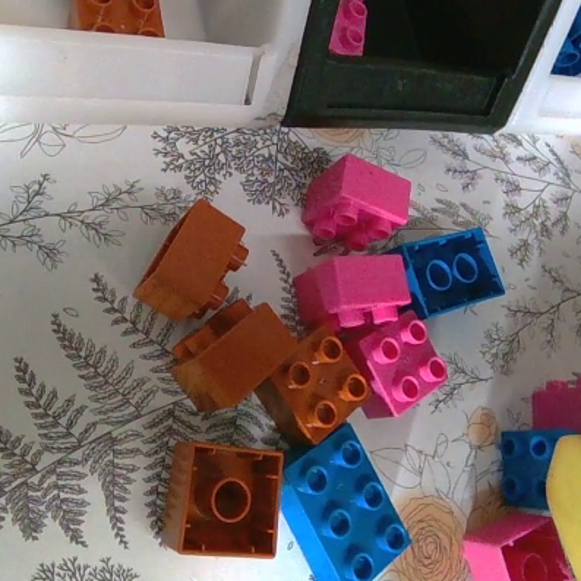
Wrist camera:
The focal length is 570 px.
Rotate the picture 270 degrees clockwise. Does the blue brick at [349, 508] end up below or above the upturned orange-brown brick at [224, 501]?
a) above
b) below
a
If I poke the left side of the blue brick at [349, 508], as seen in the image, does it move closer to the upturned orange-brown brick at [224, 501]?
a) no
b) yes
a
